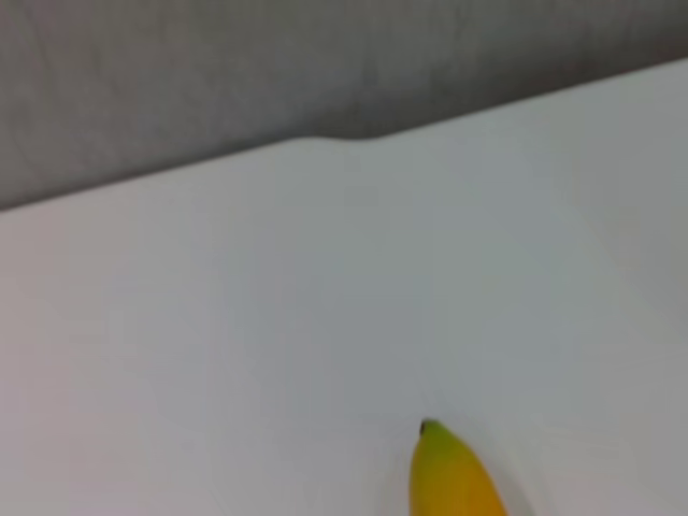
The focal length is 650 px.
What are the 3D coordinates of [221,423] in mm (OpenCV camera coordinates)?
(-62, 88, 356)

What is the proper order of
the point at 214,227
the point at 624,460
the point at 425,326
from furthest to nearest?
1. the point at 214,227
2. the point at 425,326
3. the point at 624,460

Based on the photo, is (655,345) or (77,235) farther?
(77,235)

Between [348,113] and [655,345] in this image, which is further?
[348,113]

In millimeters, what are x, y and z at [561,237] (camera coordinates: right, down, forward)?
(136, -14, 399)

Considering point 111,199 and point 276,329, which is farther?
point 111,199

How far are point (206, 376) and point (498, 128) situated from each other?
260 mm

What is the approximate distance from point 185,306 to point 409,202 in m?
0.158

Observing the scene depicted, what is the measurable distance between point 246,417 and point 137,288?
12.1cm

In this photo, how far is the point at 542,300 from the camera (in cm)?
37.4

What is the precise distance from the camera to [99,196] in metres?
0.469

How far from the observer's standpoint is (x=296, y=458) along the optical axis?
1.110 feet

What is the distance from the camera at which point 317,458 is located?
337 mm

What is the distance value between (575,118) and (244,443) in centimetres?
31.0

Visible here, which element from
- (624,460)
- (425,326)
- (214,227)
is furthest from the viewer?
(214,227)

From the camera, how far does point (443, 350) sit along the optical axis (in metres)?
0.364

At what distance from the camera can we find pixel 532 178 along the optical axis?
42.8 cm

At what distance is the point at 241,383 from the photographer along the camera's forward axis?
36.9 centimetres

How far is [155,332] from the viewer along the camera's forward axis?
39.7cm

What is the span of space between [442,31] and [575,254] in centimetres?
17.5

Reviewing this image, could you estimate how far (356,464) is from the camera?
1.089 feet

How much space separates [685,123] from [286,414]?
0.328 metres

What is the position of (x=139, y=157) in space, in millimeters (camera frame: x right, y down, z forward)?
(-143, -75, 476)
